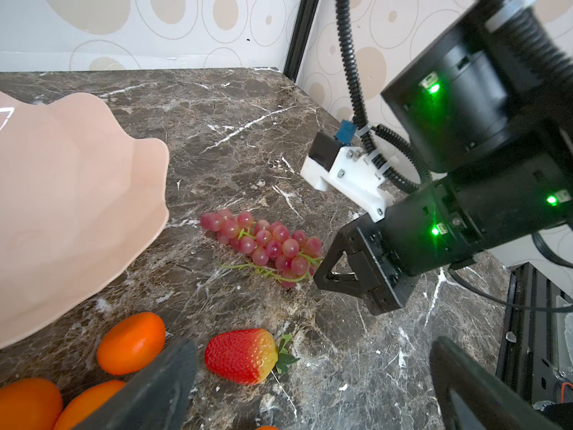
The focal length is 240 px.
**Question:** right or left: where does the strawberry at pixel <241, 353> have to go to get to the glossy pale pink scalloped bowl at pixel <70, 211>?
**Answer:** left

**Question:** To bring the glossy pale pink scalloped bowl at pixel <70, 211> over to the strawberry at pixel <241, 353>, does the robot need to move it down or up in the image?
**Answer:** down

